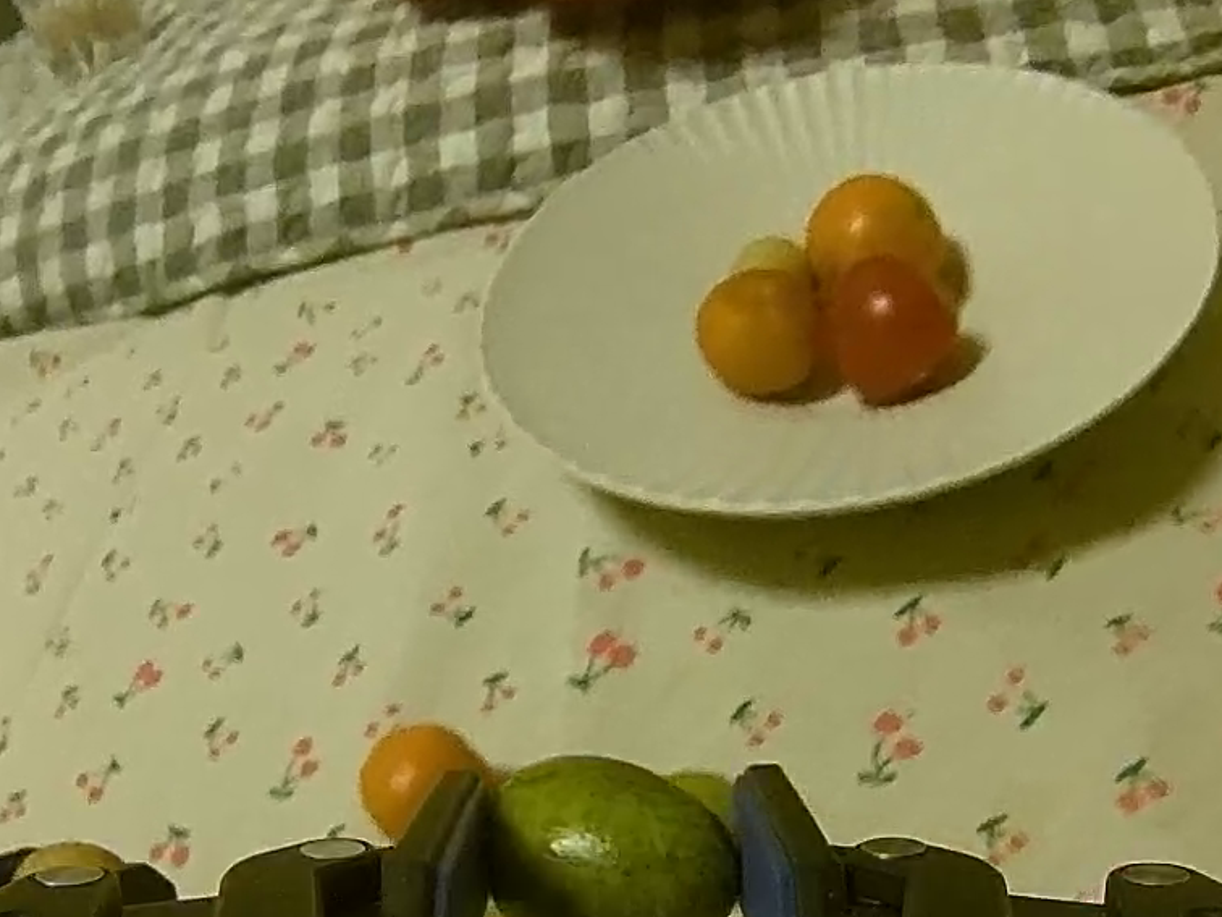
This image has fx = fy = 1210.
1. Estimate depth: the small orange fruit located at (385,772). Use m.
The camera is 0.250 m from the small orange fruit located at (385,772).
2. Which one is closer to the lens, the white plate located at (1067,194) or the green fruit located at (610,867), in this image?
That would be the green fruit.
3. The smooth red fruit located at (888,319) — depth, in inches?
Close to 12.1 in.
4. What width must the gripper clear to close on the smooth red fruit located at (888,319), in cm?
3.7 cm wide.
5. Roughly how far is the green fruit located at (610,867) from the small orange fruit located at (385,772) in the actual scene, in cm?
I'd say 14.0 cm.
